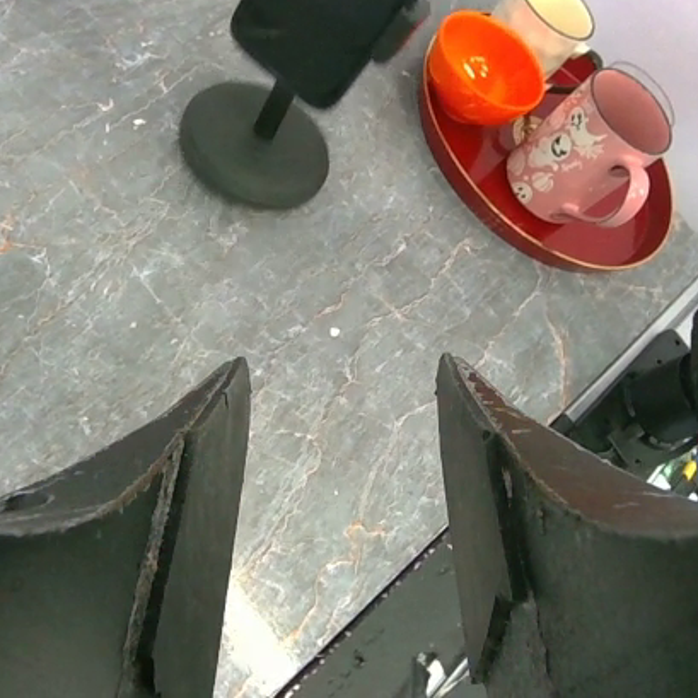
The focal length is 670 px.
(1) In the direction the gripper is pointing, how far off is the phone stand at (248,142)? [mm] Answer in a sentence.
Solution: The approach-axis offset between the TCP and the phone stand at (248,142) is 303mm.
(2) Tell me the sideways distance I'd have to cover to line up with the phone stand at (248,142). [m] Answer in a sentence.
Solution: The sideways correction needed to align the end effector with the phone stand at (248,142) is 0.071m to the left.
